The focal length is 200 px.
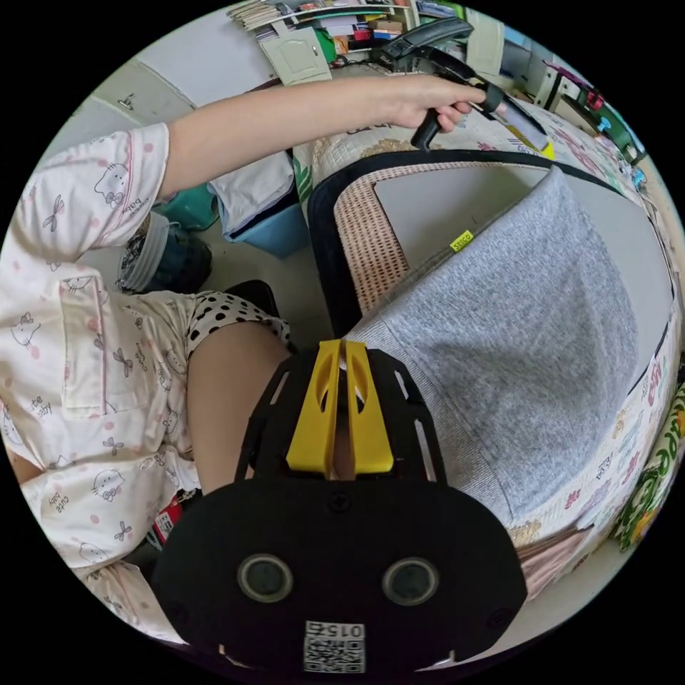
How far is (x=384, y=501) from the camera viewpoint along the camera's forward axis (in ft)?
0.150

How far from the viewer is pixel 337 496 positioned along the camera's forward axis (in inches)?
1.90

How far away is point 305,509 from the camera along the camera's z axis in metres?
0.044

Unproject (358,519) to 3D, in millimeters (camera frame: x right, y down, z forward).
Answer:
(5, 44, 42)

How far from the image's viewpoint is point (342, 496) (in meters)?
0.048

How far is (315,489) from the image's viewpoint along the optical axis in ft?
0.161

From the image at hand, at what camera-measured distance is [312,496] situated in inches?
1.86

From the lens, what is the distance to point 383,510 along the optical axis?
0.144ft

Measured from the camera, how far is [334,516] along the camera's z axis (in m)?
0.043

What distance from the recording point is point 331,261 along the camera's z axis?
1.444ft
